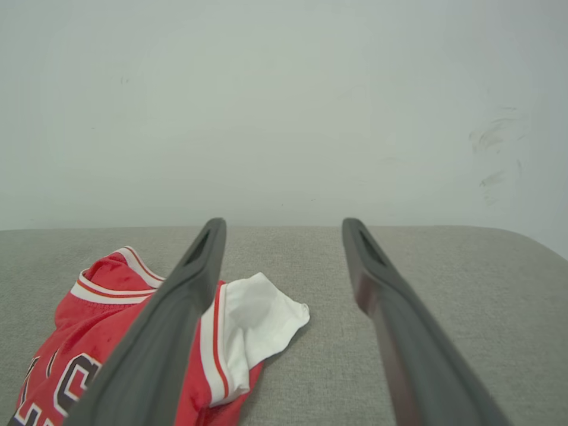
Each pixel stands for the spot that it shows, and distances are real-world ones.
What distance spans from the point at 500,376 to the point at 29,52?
92.4 cm

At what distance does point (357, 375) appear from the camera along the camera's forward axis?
23.3 cm

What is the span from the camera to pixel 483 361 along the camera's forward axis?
0.24 m

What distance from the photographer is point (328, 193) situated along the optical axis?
64.2 centimetres

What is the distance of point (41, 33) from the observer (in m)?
0.56

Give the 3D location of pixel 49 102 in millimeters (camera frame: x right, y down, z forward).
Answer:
(-521, -246, 614)

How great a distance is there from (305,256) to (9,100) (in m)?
0.76

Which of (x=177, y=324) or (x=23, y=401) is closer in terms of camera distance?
(x=177, y=324)

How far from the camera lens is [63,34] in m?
0.56

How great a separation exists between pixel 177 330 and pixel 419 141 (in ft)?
2.02

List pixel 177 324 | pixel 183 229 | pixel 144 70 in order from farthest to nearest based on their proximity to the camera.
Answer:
1. pixel 144 70
2. pixel 183 229
3. pixel 177 324

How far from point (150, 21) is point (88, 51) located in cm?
15.2

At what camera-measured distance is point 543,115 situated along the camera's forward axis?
53.7cm

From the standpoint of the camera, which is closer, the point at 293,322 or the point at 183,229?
the point at 293,322

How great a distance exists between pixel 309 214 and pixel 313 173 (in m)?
0.10

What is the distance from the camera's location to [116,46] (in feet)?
1.83

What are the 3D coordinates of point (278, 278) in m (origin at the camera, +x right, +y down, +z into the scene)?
(-0.006, 0.078, 0.343)

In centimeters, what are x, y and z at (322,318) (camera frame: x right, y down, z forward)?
(3.7, 10.4, 28.4)

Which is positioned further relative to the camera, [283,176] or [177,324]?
[283,176]

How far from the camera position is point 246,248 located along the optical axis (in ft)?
1.36

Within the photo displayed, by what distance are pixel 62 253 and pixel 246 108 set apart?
41.0 centimetres

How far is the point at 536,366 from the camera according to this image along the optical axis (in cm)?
23.4

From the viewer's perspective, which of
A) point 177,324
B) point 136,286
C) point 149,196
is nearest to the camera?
point 177,324
